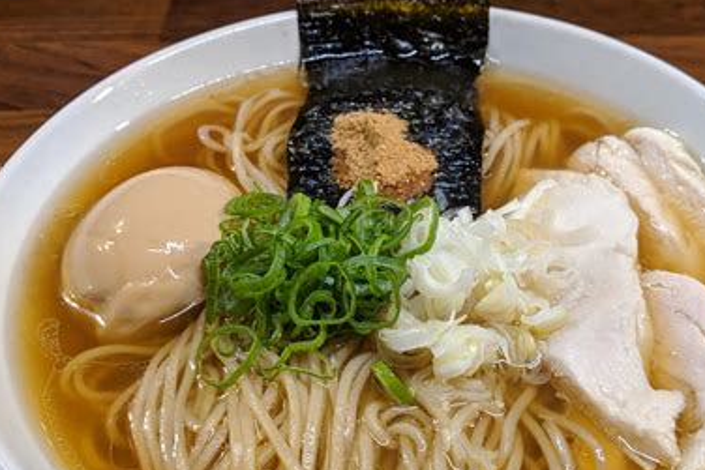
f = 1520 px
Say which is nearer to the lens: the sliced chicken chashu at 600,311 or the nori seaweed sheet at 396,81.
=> sliced chicken chashu
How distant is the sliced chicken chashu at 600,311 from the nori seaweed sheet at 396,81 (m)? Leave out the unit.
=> 0.105
